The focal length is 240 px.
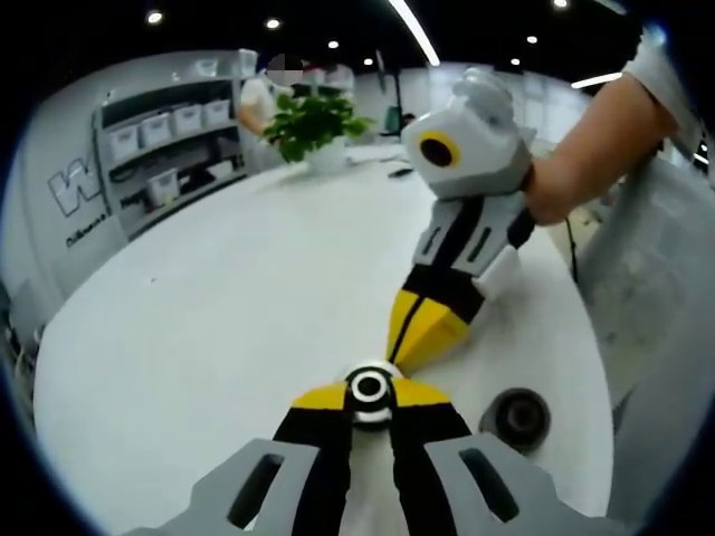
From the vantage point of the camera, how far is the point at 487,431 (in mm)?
91

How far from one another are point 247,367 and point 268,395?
3.3 centimetres

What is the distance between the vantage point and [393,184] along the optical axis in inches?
21.09

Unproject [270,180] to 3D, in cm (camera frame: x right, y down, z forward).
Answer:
(-37.2, -37.5, 84.5)

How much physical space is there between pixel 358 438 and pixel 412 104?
5.578 m

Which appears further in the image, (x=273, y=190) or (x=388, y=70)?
(x=388, y=70)

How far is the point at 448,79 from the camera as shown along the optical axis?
3491 mm

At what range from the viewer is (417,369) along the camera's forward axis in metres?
0.147

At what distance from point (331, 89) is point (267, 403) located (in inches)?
171.98

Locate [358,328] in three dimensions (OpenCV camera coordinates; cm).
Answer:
(-0.5, 4.3, 18.3)

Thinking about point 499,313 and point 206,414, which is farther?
point 499,313

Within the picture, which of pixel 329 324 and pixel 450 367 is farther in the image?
pixel 329 324

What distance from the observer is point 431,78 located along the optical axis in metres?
3.629

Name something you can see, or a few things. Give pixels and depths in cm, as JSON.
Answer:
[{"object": "wheel", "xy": [369, 389], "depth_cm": 12.5}]

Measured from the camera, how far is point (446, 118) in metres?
0.111

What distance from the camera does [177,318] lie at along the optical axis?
0.208 meters

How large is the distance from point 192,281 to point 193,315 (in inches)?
3.33

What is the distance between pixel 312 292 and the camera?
228 mm
